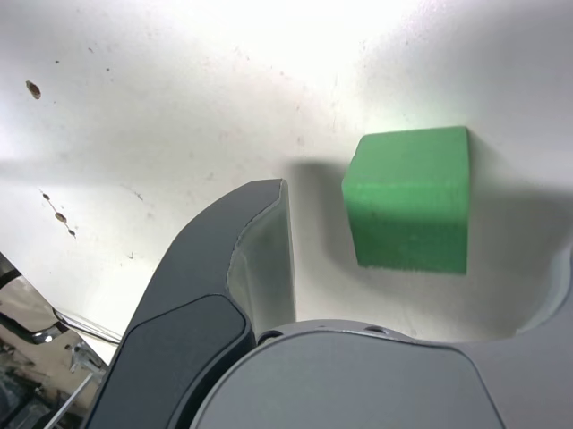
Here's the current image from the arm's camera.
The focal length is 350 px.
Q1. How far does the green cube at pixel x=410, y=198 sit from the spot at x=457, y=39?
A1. 0.06 m

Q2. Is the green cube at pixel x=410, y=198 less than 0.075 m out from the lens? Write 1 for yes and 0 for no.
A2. 0

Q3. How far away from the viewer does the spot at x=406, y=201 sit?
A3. 0.10 m

